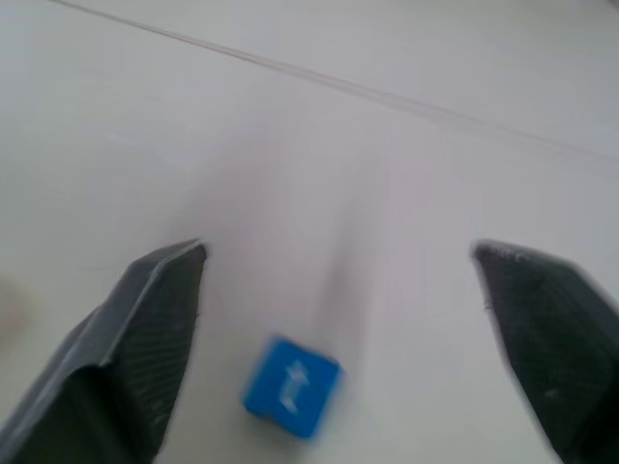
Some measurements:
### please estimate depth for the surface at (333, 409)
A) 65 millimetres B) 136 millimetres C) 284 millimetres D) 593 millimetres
B) 136 millimetres

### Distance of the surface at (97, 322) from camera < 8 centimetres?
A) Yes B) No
A) Yes

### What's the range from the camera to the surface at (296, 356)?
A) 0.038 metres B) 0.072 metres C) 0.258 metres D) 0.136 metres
D) 0.136 metres

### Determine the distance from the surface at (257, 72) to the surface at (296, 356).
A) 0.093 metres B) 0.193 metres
B) 0.193 metres

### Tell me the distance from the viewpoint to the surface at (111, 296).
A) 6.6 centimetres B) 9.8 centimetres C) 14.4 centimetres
A) 6.6 centimetres

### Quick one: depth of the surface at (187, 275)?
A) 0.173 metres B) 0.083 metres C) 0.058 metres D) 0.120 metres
B) 0.083 metres

